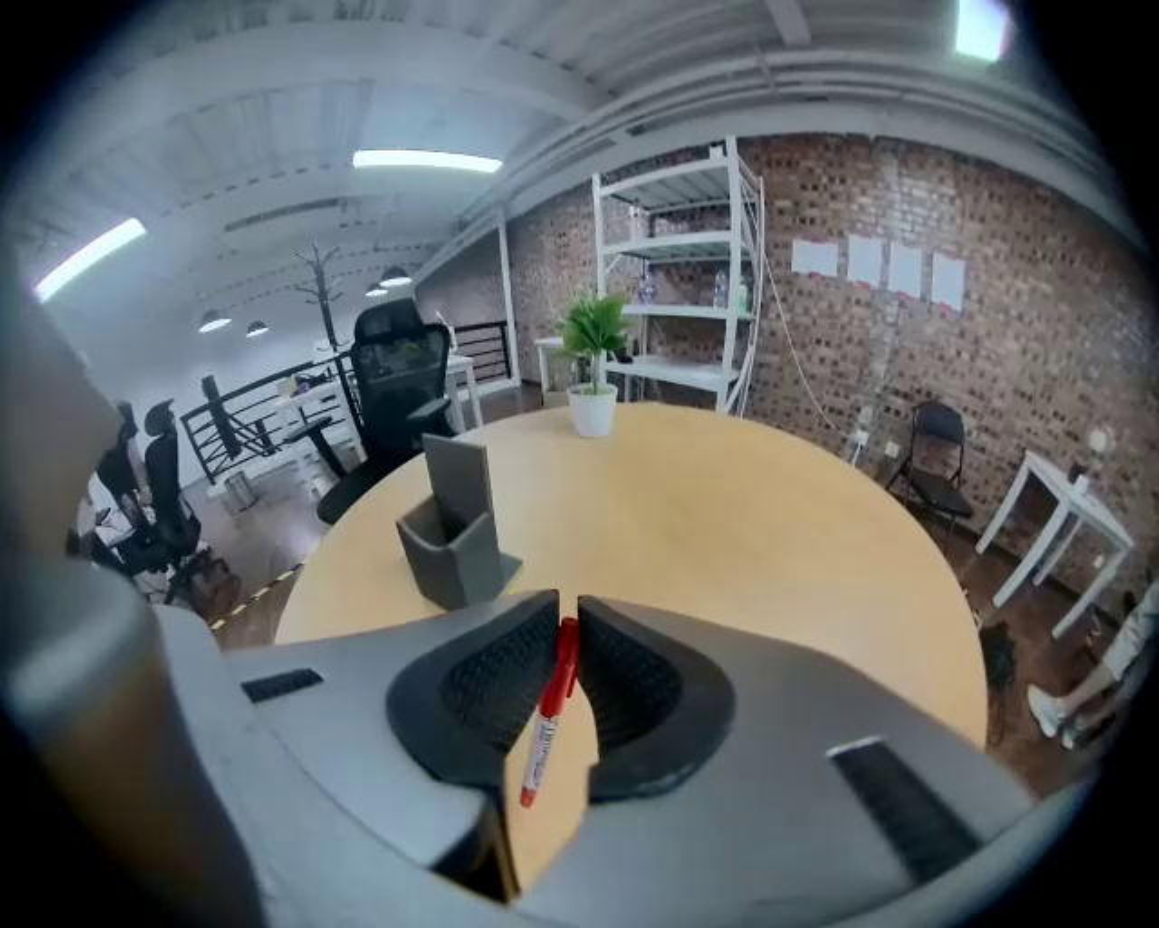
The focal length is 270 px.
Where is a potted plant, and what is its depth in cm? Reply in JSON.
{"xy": [593, 327], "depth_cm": 46.9}
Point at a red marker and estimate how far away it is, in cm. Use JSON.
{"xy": [562, 682], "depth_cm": 9.9}
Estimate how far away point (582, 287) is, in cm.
252.4
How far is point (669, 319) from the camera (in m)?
2.022
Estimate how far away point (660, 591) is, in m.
0.253
